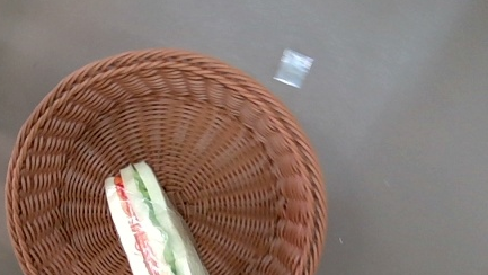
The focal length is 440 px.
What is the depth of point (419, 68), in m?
0.40
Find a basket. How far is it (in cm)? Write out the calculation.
Location: (50, 129)
Endpoints: (6, 206), (325, 206)
Size in pixels = 325 - 6 = 319 px
Physical size ≈ 29.1 cm
Depth = focal length * physical size / size in pixels = 440 * 29.1 / 319 = 40.1 cm
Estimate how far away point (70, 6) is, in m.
0.42
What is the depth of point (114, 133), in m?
0.43
